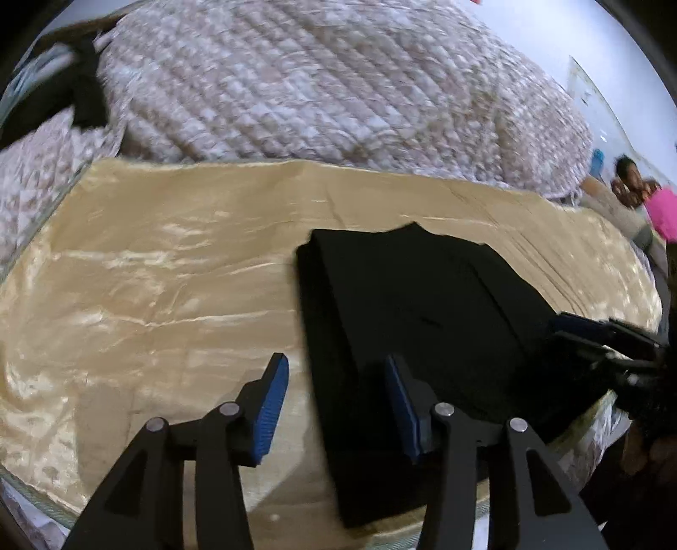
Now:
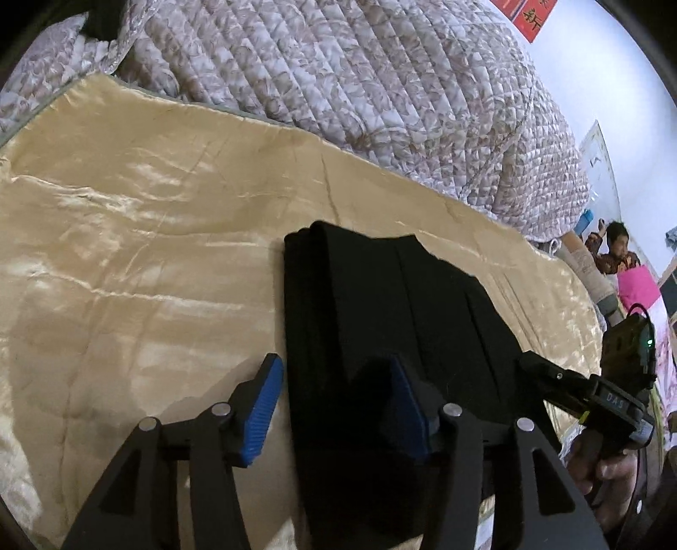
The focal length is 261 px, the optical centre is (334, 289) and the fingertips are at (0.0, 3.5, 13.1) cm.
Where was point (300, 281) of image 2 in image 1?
[309, 283]
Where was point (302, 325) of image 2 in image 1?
[315, 315]
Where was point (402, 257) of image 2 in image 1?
[400, 243]
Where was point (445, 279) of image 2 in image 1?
[448, 252]
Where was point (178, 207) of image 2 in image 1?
[204, 251]
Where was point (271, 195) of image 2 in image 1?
[279, 222]
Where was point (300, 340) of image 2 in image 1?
[317, 330]
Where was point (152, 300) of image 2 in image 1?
[194, 321]
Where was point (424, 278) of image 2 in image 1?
[427, 258]
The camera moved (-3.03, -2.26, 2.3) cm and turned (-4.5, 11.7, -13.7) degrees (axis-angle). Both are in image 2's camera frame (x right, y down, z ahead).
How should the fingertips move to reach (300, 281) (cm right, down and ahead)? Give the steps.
In image 1: (309, 283)
Lens distortion: small
With the camera's turn undone = (309, 283) rotated by (4.5, -11.7, 13.7) degrees = (258, 249)
Parallax in x = 258 - 300 = -42 px
Pixels from centre = 258 - 334 = -76 px
Depth = (focal length * move right - pixels from centre * move ahead) / parallax = (261 * (-3.03) - (-76) * 2.3) / (-42) = (-790.83 - (-174.8)) / (-42) = -616.03 / (-42) = 14.7 cm
Right of the camera = (x - centre x) * depth / focal length = (300 - 334) * 14.7 / 261 = -1.9 cm
Down from the camera = (y - centre y) * depth / focal length = (281 - 289) * 14.7 / 261 = -0.5 cm
From the fingertips = (right, down, depth) - fingertips = (-1.9, -0.5, 14.7) - (0.0, 3.5, 13.1) = (-1.9, -4.0, 1.6) cm
Would the fingertips close on that exact spot? no
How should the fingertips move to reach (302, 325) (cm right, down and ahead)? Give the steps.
In image 1: (315, 315)
Lens distortion: small
With the camera's turn undone = (315, 315) rotated by (4.5, -11.7, 13.7) degrees = (257, 283)
Parallax in x = 257 - 302 = -45 px
Pixels from centre = 257 - 334 = -77 px
Depth = (focal length * move right - pixels from centre * move ahead) / parallax = (261 * (-3.03) - (-77) * 2.3) / (-45) = (-790.83 - (-177.1)) / (-45) = -613.73 / (-45) = 13.6 cm
Right of the camera = (x - centre x) * depth / focal length = (302 - 334) * 13.6 / 261 = -1.7 cm
Down from the camera = (y - centre y) * depth / focal length = (325 - 289) * 13.6 / 261 = 1.9 cm
From the fingertips = (right, down, depth) - fingertips = (-1.7, 1.9, 13.6) - (0.0, 3.5, 13.1) = (-1.7, -1.6, 0.5) cm
Would the fingertips close on that exact spot? maybe
